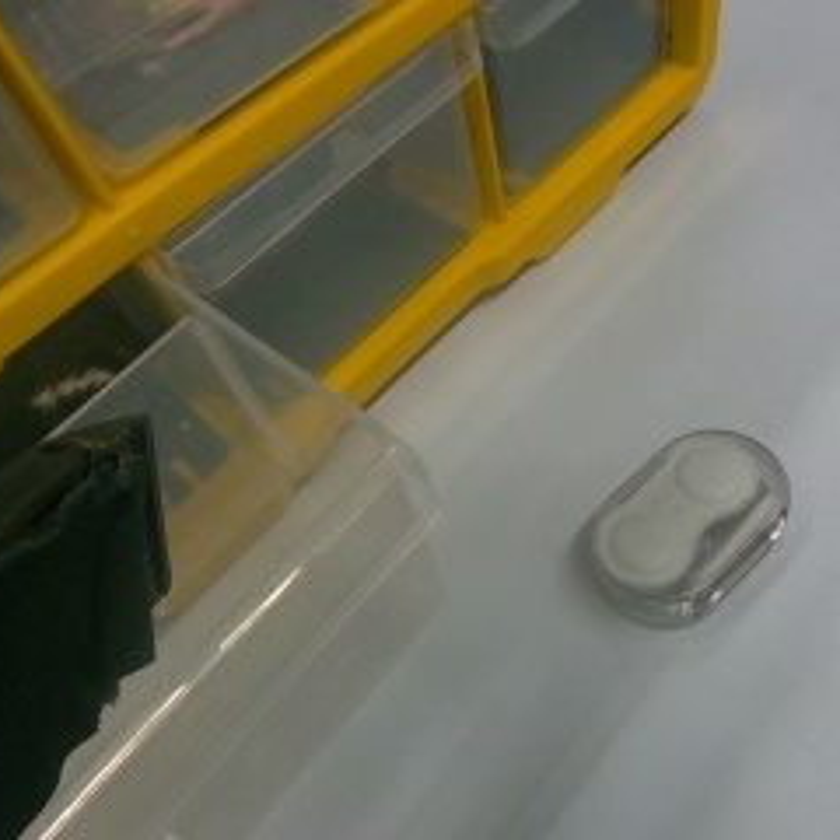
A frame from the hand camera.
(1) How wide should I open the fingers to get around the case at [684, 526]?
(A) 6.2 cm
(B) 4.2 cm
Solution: (B)
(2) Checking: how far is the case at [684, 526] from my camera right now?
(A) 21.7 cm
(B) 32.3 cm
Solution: (A)
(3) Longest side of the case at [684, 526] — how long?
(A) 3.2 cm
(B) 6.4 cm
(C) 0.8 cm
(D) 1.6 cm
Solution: (B)
